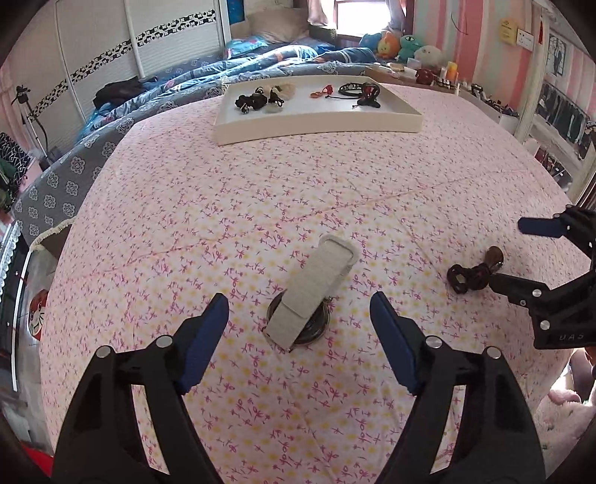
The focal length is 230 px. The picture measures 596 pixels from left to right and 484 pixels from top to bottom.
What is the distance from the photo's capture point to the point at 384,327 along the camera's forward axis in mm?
93

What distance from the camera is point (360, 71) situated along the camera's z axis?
0.747 meters

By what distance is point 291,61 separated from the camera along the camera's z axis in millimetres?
1132

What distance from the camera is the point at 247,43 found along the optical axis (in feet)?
5.348

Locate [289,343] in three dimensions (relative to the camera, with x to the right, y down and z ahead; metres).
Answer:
(-0.005, 0.067, 0.135)

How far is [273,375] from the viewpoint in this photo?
132mm

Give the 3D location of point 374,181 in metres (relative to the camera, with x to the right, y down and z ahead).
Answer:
(0.088, -0.063, 0.247)

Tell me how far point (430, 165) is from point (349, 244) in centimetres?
21.6

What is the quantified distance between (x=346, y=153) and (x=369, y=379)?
25.5 centimetres

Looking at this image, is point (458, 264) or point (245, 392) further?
point (458, 264)

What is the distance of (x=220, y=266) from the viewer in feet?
0.609

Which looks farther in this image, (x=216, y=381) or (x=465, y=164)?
(x=465, y=164)

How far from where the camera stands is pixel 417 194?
0.760 feet

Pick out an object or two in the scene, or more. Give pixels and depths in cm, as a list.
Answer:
- watch [311, 290]: 13.4 cm

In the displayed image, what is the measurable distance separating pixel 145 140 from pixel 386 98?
1.634ft

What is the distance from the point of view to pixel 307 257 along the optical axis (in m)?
0.189

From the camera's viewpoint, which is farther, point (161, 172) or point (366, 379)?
point (161, 172)

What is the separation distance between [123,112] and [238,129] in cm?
159.2
